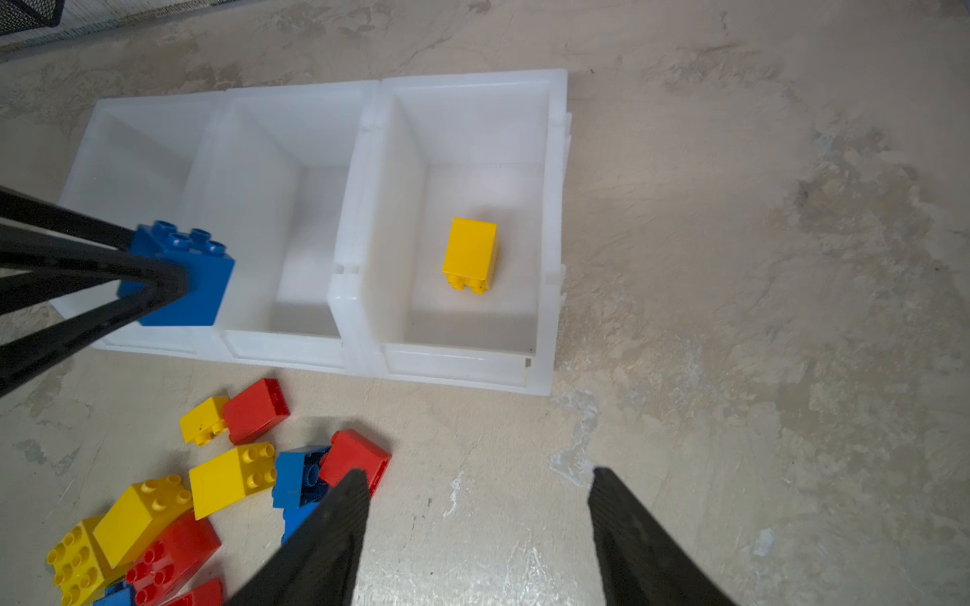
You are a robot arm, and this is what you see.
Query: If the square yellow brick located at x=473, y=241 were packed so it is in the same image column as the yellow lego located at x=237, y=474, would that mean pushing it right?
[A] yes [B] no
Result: B
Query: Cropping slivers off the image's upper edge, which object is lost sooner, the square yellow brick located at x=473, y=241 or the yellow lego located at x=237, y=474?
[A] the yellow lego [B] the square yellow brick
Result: B
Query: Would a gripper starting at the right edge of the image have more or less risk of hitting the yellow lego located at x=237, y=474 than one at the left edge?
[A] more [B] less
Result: B
